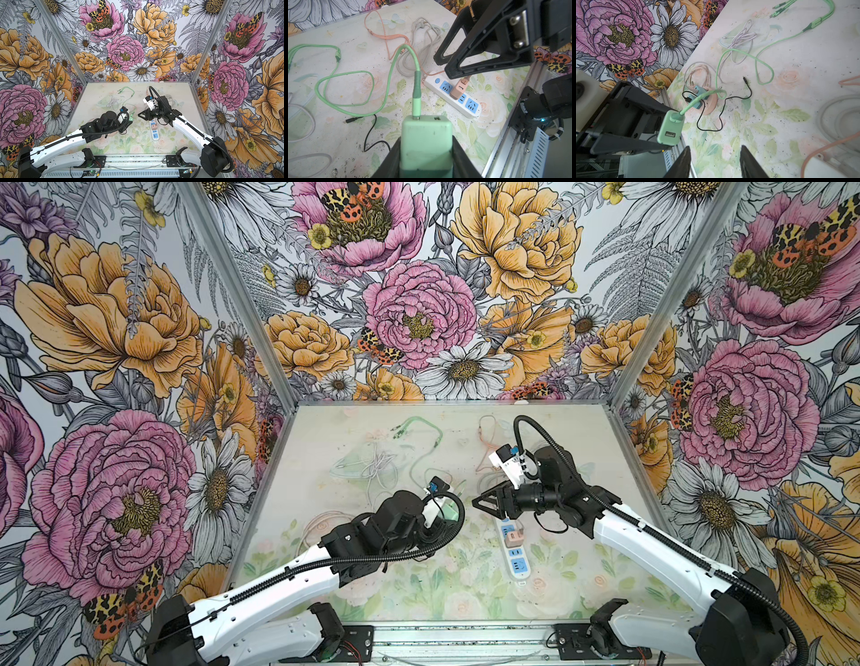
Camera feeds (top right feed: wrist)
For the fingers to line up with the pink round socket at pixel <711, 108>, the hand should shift 1 cm to the left.
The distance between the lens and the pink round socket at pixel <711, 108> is 35 cm.
